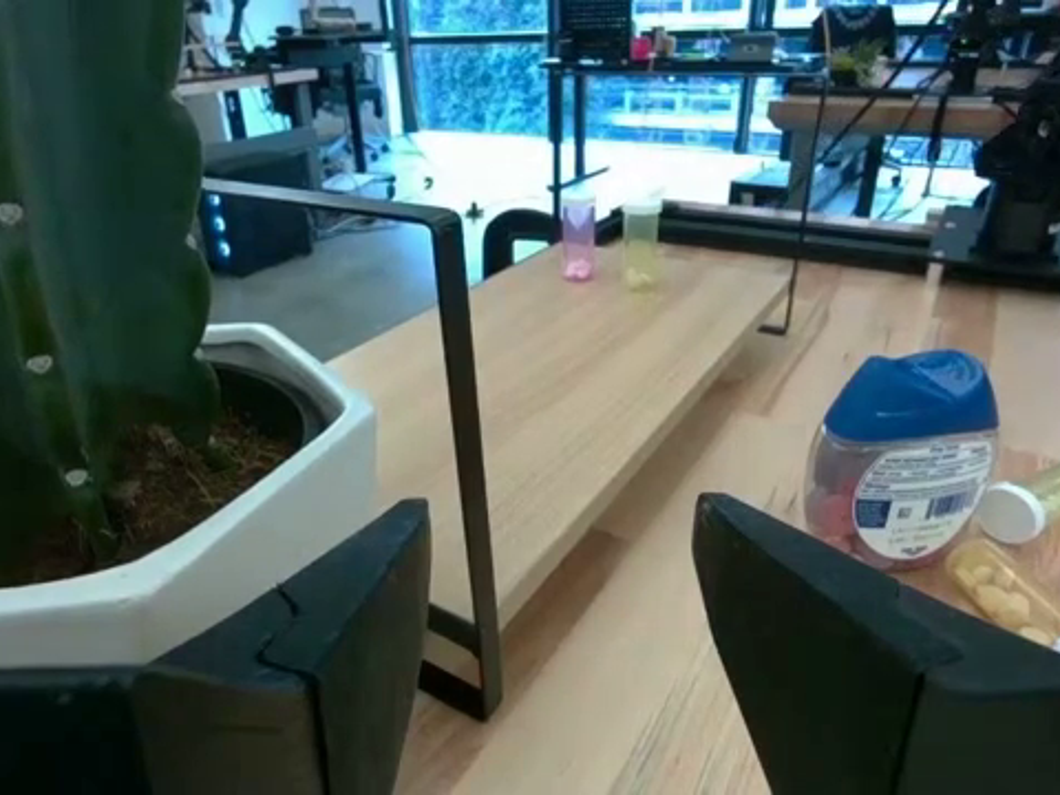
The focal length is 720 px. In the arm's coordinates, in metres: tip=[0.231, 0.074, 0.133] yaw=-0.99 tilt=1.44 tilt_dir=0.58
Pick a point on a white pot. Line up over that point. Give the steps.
White pot: at (113, 617)
Spot straight below the gripper: below the picture
Error right in the picture ≈ -0.073 m
Error up in the picture ≈ -0.001 m
Picture right, in the arm's axes = (cos(yaw), sin(yaw)) = (cos(-0.99), sin(-0.99)) = (0.549, -0.836)
Picture up, in the arm's axes = (-sin(yaw), cos(yaw)) = (0.836, 0.549)
Move = error right × picture right + error up × picture up = -0.073 × (0.549, -0.836) + (-0.001) × (0.836, 0.549) = (-0.041, 0.060) m
Goal = tip + move = (0.231, 0.074) + (-0.041, 0.060) = (0.190, 0.134) m
Distance to move = √((-0.041)² + 0.060²) = 0.073 m
Lined up to begin with (within 0.02 m)? 0.073 ≥ 0.02, so no
